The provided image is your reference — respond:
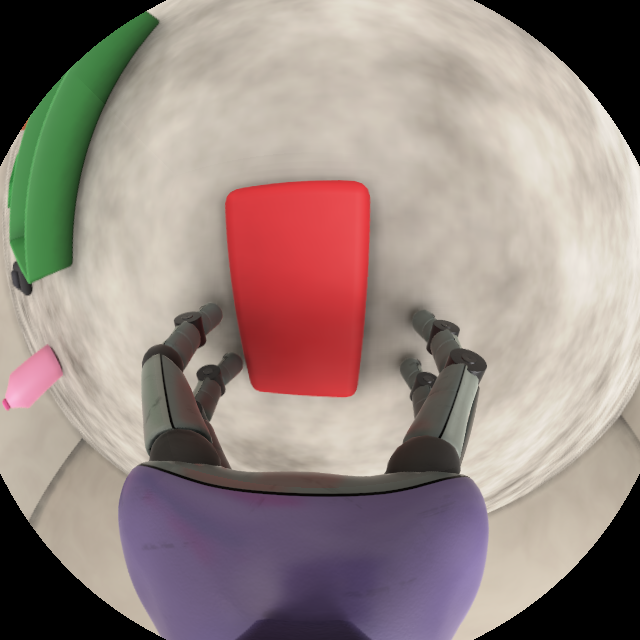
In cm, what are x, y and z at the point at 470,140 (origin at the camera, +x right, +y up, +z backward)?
(9.6, 11.5, -7.7)

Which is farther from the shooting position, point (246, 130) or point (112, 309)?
point (112, 309)

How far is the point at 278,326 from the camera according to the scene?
0.122 meters

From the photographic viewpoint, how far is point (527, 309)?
119 millimetres

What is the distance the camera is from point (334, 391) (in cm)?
14.0

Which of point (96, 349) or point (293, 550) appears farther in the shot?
point (96, 349)

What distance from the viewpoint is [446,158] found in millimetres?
87

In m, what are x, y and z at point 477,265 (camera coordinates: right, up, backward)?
(0.105, 0.036, -0.112)

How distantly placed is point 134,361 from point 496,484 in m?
0.764

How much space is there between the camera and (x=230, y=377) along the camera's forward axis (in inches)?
5.00

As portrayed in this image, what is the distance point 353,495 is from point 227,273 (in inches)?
5.36

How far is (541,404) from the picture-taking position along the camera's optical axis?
0.165m

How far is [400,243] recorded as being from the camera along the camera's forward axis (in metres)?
0.114

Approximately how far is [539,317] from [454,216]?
0.433 feet

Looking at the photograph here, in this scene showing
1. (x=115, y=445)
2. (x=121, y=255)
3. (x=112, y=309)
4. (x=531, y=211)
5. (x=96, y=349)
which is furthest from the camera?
(x=115, y=445)

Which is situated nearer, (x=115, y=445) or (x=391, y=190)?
(x=391, y=190)

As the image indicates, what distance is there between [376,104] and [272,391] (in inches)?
8.00

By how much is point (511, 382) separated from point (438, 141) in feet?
0.731

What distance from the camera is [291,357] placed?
130 millimetres

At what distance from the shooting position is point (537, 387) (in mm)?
152

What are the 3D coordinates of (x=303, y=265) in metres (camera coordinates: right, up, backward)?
(-0.008, 0.028, -0.106)

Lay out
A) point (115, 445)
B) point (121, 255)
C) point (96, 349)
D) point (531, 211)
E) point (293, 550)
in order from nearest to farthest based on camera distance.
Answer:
point (293, 550), point (531, 211), point (121, 255), point (96, 349), point (115, 445)

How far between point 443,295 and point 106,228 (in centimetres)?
29.3
